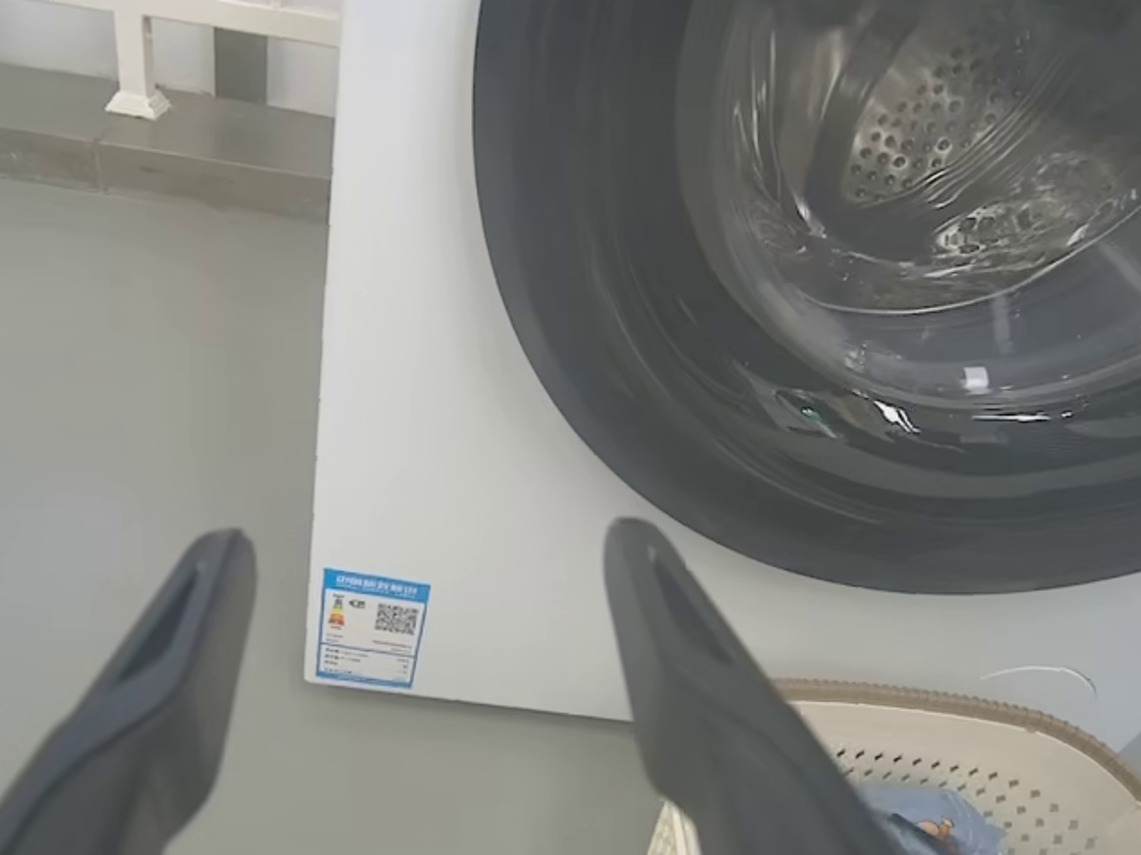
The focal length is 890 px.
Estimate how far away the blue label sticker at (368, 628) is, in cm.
54.1
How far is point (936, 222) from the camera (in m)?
0.429
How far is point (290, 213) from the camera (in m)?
1.106
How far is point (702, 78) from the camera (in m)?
0.353
